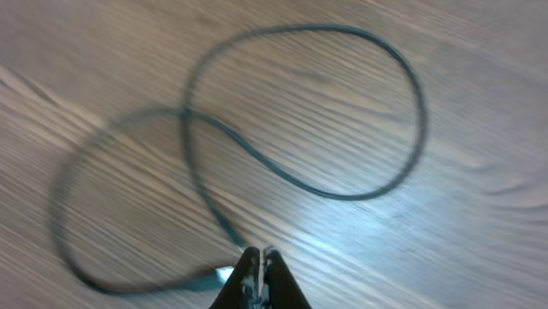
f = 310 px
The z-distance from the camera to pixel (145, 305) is 23.1 cm.
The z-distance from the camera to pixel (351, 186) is 25.1 cm.
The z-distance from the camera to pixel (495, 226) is 25.2 cm.
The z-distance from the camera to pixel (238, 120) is 25.5 cm.
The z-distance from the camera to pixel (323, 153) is 25.4 cm.
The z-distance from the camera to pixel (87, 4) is 26.4 cm.
